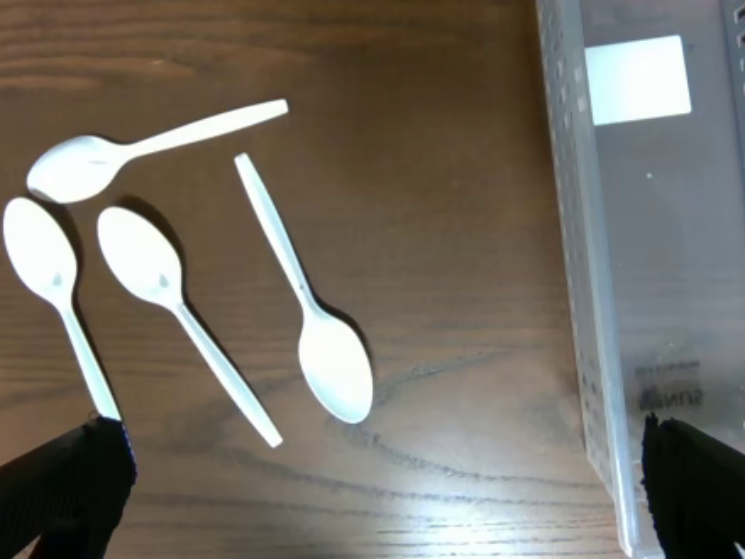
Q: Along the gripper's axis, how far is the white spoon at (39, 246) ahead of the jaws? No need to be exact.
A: 22 cm
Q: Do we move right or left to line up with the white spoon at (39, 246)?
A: Left
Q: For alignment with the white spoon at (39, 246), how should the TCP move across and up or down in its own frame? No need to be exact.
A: Left by 20 cm / down by 7 cm
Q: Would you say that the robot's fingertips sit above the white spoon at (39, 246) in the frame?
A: No
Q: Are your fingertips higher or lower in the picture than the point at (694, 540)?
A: Higher
